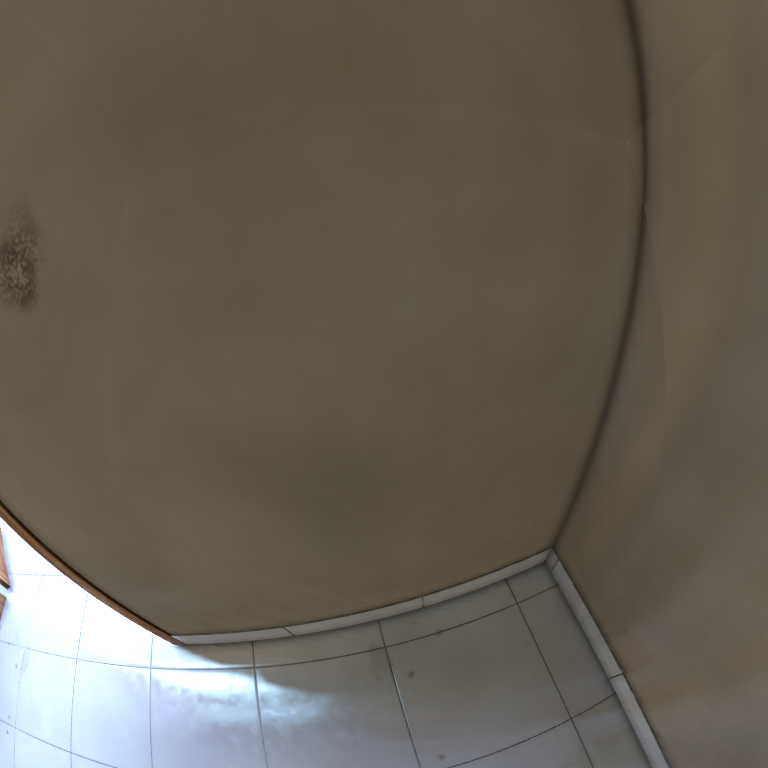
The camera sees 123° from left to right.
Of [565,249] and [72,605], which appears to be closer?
[565,249]

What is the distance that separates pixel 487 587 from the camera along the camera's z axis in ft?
3.016

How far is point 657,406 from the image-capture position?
0.453 meters

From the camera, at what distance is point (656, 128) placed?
0.286 metres

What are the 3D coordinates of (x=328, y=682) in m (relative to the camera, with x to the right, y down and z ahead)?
(-0.153, 0.822, 0.735)

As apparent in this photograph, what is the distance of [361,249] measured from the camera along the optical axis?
0.342 meters

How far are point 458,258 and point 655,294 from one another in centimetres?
31.9

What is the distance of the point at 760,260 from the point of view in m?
0.219

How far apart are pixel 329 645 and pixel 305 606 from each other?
215 mm

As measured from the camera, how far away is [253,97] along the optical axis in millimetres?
233

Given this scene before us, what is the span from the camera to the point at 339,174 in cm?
29.5

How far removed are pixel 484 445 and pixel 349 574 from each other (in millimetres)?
418

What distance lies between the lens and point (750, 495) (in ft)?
0.906

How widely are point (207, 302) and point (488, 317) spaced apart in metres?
0.323

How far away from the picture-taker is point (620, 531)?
584 mm

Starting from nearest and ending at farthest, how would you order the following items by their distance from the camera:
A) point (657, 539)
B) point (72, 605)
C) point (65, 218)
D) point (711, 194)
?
point (65, 218) < point (711, 194) < point (657, 539) < point (72, 605)

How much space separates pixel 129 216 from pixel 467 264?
0.361 m

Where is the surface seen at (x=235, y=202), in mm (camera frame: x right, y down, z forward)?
(-139, -170, 285)

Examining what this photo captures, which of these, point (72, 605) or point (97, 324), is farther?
point (72, 605)

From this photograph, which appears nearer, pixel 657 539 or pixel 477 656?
pixel 657 539

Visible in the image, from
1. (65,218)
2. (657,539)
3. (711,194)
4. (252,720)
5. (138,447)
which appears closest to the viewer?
(65,218)

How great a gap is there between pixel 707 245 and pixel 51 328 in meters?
0.797

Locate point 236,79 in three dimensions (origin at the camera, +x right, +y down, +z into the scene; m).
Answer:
(-0.132, -0.272, 0.218)
